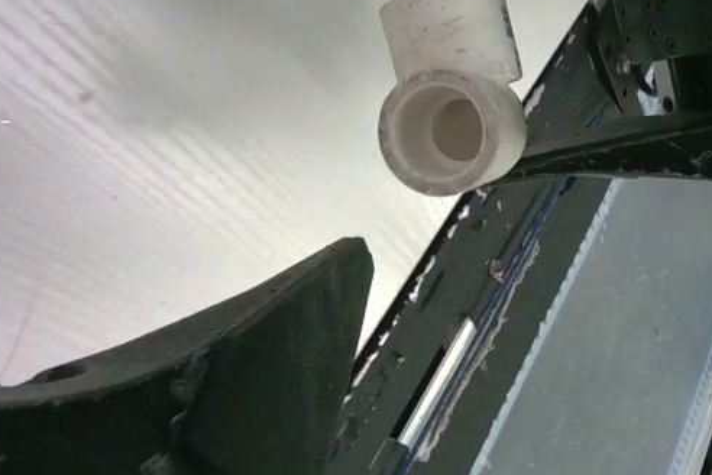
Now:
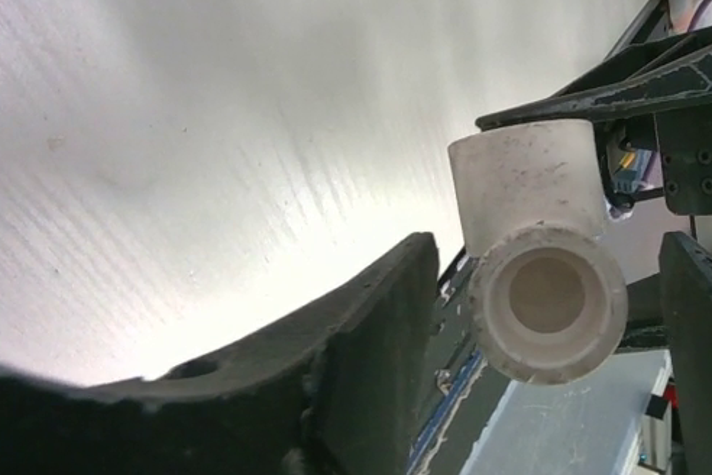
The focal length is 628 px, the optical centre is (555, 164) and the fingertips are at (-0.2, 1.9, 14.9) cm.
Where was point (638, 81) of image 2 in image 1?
out of view
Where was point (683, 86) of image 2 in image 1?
out of view
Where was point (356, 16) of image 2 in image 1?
out of view
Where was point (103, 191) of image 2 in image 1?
[138, 132]
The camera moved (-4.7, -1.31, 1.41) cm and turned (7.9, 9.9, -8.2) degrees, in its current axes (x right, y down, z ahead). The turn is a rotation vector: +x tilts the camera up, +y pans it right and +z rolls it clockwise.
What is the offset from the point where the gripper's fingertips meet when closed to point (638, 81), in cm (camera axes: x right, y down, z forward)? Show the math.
Match in image 1: out of view, so can't triangulate
Estimated depth ≈ 15.9 cm
Right of the camera = (x - centre x) * depth / focal length = (638 - 555) * 15.9 / 628 = 2.1 cm
Down from the camera = (y - centre y) * depth / focal length = (81 - 164) * 15.9 / 628 = -2.1 cm
Offset = (right, down, depth) - fingertips = (2.1, -2.1, 15.9) - (-0.2, 1.9, 14.9) = (2.3, -4.0, 1.0) cm
Between the fingers? no
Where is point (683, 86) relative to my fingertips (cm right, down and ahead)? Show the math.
Match in image 1: out of view, so can't triangulate
Estimated depth ≈ 15.9 cm
Right of the camera = (x - centre x) * depth / focal length = (683 - 555) * 15.9 / 628 = 3.2 cm
Down from the camera = (y - centre y) * depth / focal length = (86 - 164) * 15.9 / 628 = -2.0 cm
Offset = (right, down, depth) - fingertips = (3.2, -2.0, 15.9) - (-0.2, 1.9, 14.9) = (3.4, -3.9, 1.0) cm
Between the fingers? no
